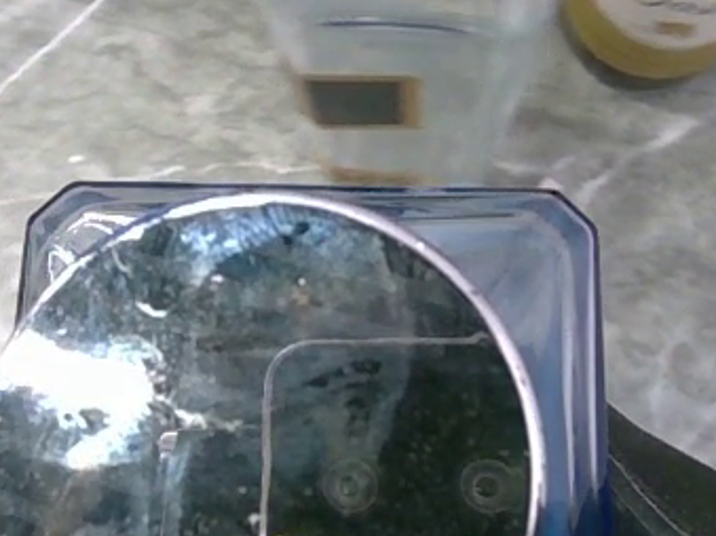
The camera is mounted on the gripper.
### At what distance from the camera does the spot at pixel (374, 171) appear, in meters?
0.308

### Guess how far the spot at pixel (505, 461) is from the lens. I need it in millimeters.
81

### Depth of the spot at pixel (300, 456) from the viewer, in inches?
3.2

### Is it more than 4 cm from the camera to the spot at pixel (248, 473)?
Yes.

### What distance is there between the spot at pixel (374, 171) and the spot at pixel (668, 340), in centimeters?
14.9

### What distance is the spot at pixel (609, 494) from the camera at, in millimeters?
91

